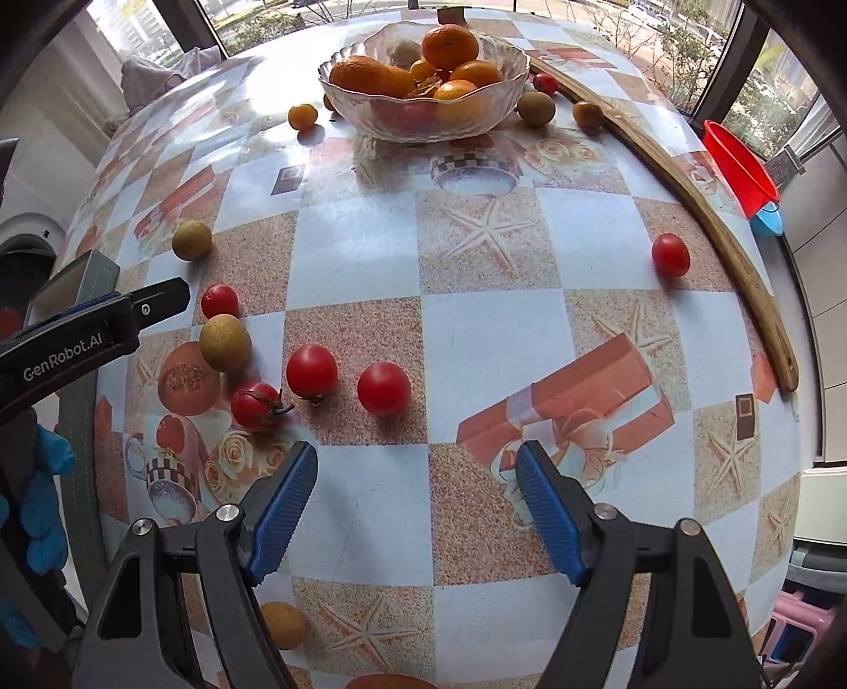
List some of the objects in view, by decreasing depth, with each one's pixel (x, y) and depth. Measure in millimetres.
1. small orange fruit: [302, 117]; 170 mm
2. brown round fruit: [537, 108]; 149 mm
3. brown round fruit: [191, 240]; 147 mm
4. brown round fruit: [187, 385]; 147 mm
5. red cherry tomato: [217, 299]; 136 mm
6. clear glass bowl: [417, 120]; 132 mm
7. brown round fruit: [225, 342]; 126 mm
8. red cherry tomato: [311, 372]; 122 mm
9. red cherry tomato: [258, 406]; 121 mm
10. red cherry tomato: [671, 257]; 120 mm
11. red cherry tomato: [384, 388]; 117 mm

